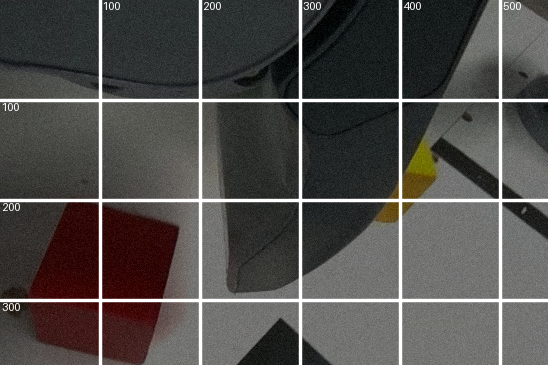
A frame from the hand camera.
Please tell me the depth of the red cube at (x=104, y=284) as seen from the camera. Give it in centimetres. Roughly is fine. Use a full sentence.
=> The red cube at (x=104, y=284) appears at a camera distance of 15 cm.
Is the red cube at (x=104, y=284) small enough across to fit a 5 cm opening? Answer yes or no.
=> Yes
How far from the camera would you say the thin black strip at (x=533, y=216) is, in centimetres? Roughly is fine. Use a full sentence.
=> From the viewpoint of this photo, the thin black strip at (x=533, y=216) is 29 cm away.
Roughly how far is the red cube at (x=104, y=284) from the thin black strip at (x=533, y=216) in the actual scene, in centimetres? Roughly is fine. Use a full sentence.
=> In the real scene, the red cube at (x=104, y=284) and the thin black strip at (x=533, y=216) are separated by 27 cm, point to point.
